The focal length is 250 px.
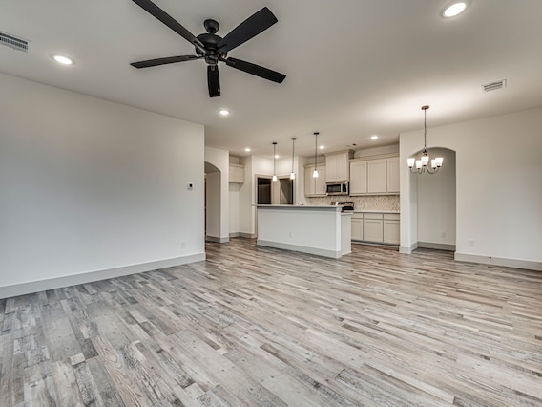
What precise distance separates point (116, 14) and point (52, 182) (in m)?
2.52

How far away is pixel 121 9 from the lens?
2048 millimetres

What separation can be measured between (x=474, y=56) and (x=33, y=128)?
5.40 metres

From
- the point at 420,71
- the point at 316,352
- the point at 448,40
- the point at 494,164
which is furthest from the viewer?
the point at 494,164

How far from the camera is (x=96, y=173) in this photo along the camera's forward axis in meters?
3.81

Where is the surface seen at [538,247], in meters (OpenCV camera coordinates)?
(4.53, 0.75, 4.13)

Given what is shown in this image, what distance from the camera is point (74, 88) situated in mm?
3507

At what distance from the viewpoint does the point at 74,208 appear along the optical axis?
3619 mm

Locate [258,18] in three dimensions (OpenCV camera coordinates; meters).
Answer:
(-0.09, -1.28, 1.73)

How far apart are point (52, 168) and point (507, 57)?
5.72 meters

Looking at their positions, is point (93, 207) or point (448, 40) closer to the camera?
point (448, 40)

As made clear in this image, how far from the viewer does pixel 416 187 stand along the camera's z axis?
20.3ft

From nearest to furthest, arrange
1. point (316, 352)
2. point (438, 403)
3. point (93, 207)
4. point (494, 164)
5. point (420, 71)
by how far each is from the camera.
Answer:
point (438, 403) → point (316, 352) → point (420, 71) → point (93, 207) → point (494, 164)

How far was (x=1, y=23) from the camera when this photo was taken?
2.25 meters

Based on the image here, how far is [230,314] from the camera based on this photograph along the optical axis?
102 inches

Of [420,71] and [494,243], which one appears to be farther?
[494,243]

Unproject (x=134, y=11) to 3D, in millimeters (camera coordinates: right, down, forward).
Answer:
(-1132, -1584, 2078)

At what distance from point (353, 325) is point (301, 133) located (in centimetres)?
433

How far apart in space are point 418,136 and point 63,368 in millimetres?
6396

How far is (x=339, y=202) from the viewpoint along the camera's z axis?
7.73 metres

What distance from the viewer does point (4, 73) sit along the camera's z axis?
3.13m

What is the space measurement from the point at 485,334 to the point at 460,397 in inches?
40.4

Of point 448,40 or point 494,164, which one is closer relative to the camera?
point 448,40
